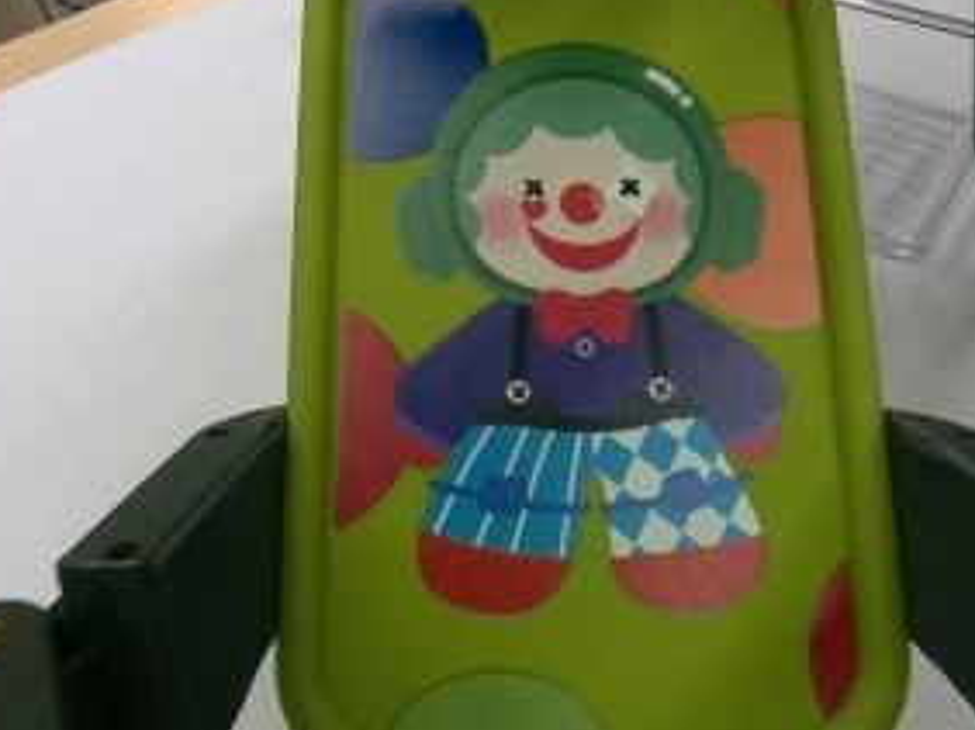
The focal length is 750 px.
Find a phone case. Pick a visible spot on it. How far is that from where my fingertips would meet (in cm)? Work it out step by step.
Where the fingertips would meet: at (582, 448), depth ≈ 11.4 cm
Phone case: at (592, 589), depth ≈ 8.5 cm
Ahead = object depth − fingertip depth = 8.5 − 11.4 = -2.9 cm
Right of the fingertips ≈ -0.1 cm
Down from the fingertips ≈ 1.4 cm
Straight-line distance = √(ahead² + right² + down²) = √((-2.9)² + (-0.1)² + 1.4²) = 3.2 cm
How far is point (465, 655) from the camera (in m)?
0.084
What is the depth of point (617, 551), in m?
0.086
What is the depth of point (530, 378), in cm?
8.9
